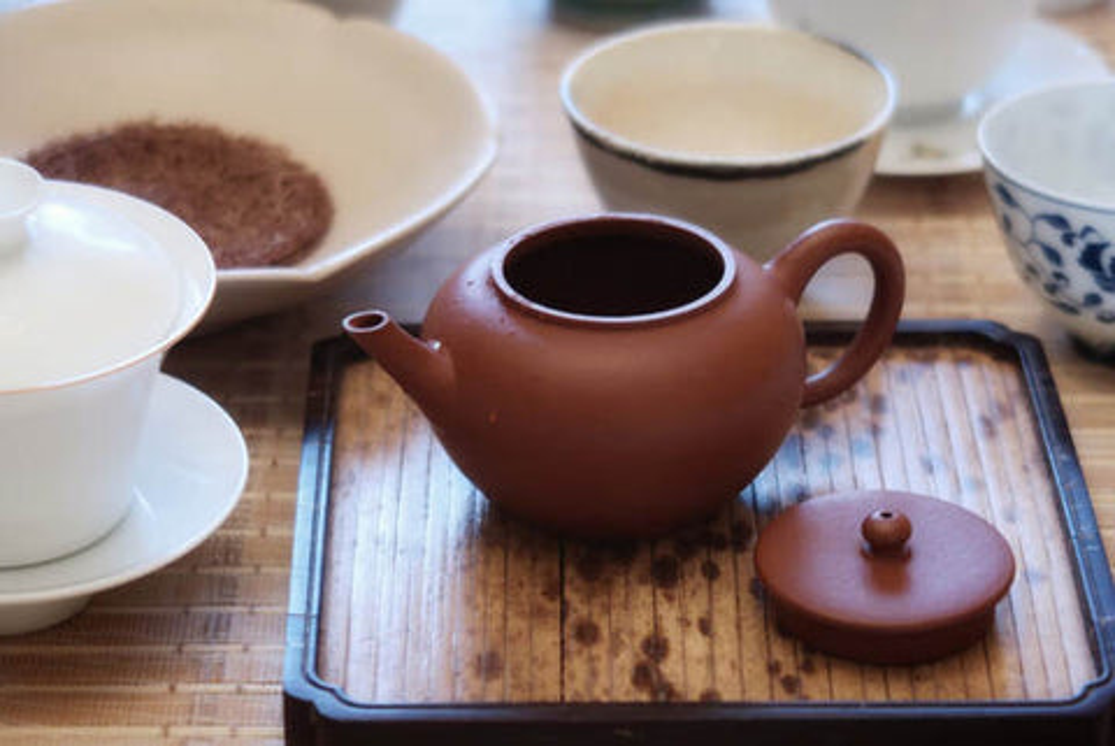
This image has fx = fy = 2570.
Input: Let me know whether the white porcelain cup at (728, 126) is farther from the camera than 300 mm. Write 1 for yes and 0 for no.
Output: 1
Input: Tell me the distance between the white porcelain cup at (728, 126) and the white bowl rim at (725, 161). Use a full sentence.
Output: A straight line from the white porcelain cup at (728, 126) to the white bowl rim at (725, 161) would be 90 mm long.
Input: Of the white bowl rim at (725, 161) and the surface at (272, 82), which one is farther from the camera? Use a full sentence.
Output: Of the surface at (272, 82) and the white bowl rim at (725, 161), the one farther from the camera is the surface at (272, 82).
